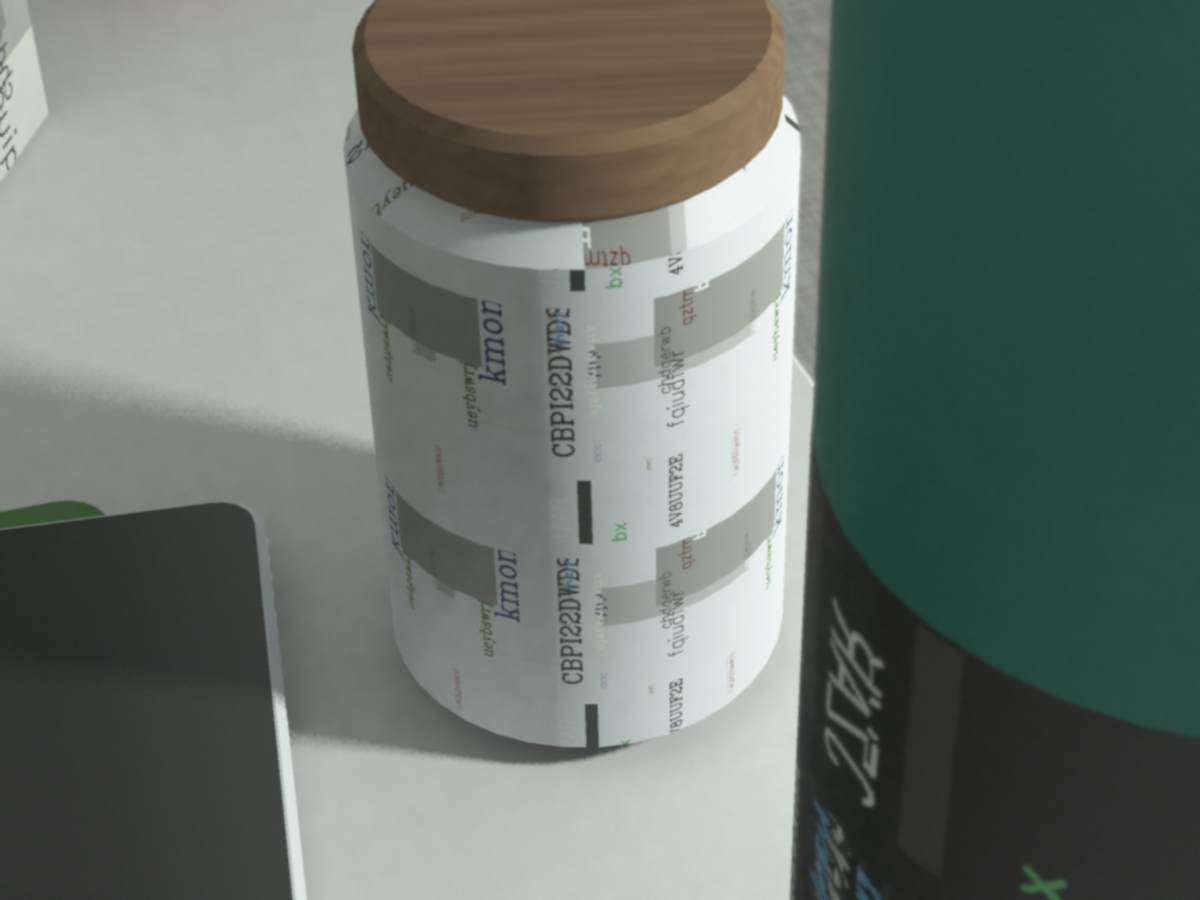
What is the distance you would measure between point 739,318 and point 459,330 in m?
0.044

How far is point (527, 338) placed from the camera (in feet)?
1.201

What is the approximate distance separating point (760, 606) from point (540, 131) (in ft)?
0.367

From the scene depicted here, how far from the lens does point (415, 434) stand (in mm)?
392

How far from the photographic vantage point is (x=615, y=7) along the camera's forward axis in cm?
37.6

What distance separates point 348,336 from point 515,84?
0.570 ft

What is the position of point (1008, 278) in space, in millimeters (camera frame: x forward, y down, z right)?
(201, -14, 34)

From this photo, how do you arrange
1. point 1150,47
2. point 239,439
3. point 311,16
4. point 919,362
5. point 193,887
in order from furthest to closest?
point 311,16 > point 239,439 > point 193,887 > point 919,362 > point 1150,47

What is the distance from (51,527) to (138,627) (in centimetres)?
3.5

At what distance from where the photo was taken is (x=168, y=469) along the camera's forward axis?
49.2 centimetres

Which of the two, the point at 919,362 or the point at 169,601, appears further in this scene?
the point at 169,601

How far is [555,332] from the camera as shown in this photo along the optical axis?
36.5cm

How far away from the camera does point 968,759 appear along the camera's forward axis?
237mm

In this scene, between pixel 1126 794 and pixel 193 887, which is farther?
pixel 193 887

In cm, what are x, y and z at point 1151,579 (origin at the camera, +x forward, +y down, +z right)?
(21.0, 1.1, 4.8)

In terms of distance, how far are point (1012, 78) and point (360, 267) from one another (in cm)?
20.9

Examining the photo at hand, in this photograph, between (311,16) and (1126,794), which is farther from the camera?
(311,16)

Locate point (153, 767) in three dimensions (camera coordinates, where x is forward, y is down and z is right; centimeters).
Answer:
(41.5, 5.4, -7.6)

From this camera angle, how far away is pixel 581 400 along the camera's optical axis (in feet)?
1.223

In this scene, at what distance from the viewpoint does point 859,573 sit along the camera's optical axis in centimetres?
24.0

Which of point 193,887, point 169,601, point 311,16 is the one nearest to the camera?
point 193,887

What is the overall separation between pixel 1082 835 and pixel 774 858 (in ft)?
0.595

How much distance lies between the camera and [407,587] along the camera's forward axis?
1.382 feet
